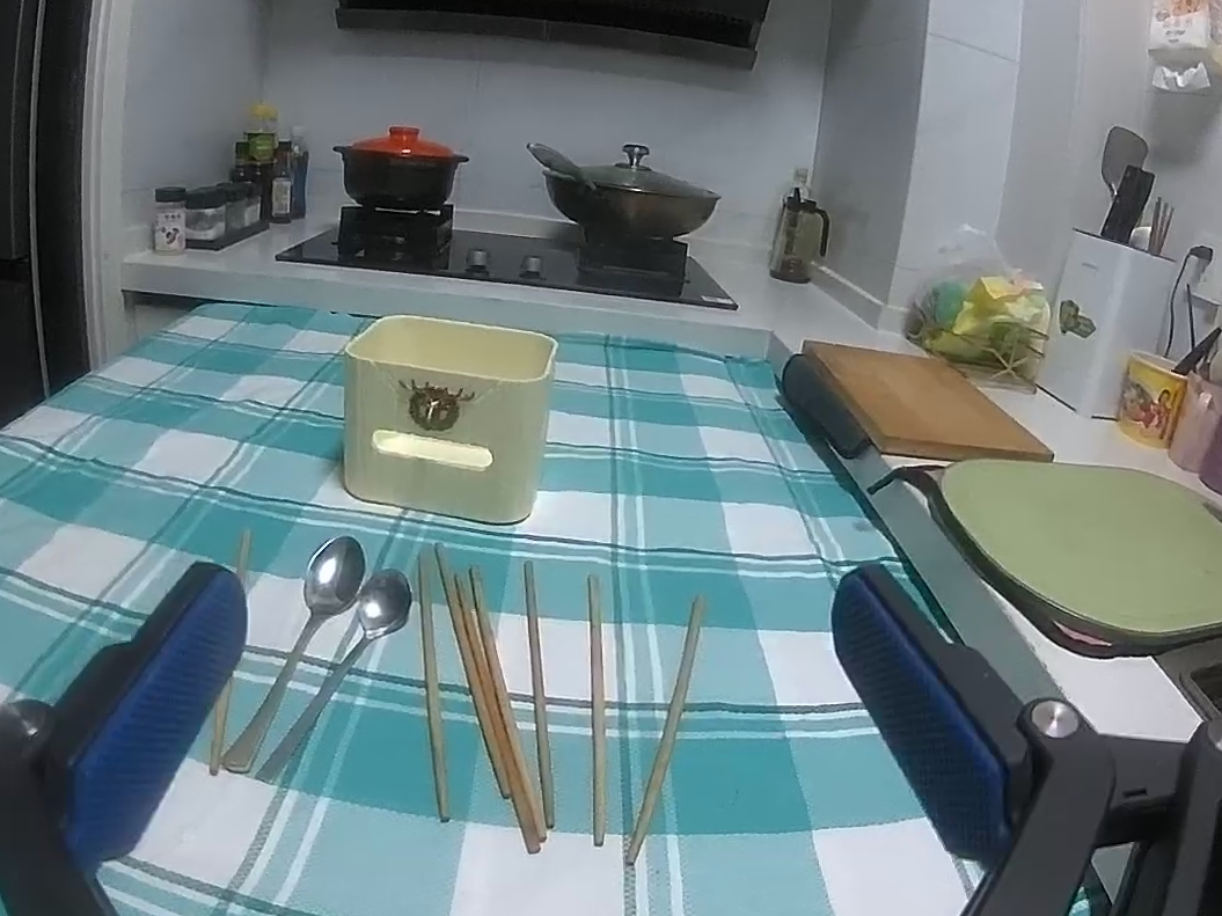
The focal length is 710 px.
<question>Is the cream utensil holder at (441, 403)'s width bigger than 8.9 cm?</question>
<answer>yes</answer>
<question>Which has more distance from the camera: the cream utensil holder at (441, 403) or the spoon at (331, 580)? Use a full sentence.</question>
<answer>For the spoon at (331, 580) versus the cream utensil holder at (441, 403), the deeper object is the cream utensil holder.</answer>
